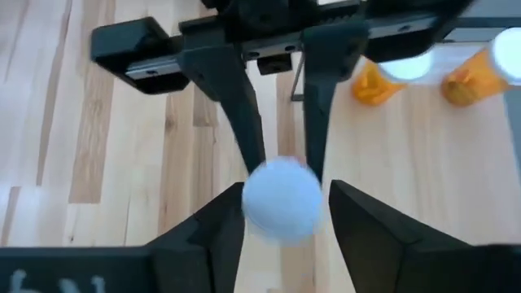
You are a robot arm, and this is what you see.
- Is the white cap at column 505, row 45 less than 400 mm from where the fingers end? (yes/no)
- yes
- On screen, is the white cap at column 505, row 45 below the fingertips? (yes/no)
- no
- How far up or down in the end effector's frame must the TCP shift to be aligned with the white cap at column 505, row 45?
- up: 58 mm
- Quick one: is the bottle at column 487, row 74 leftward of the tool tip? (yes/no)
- no
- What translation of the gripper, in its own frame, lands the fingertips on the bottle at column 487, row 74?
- right: 173 mm / up: 37 mm / forward: 128 mm
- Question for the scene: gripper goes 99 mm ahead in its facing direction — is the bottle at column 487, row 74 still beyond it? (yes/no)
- yes
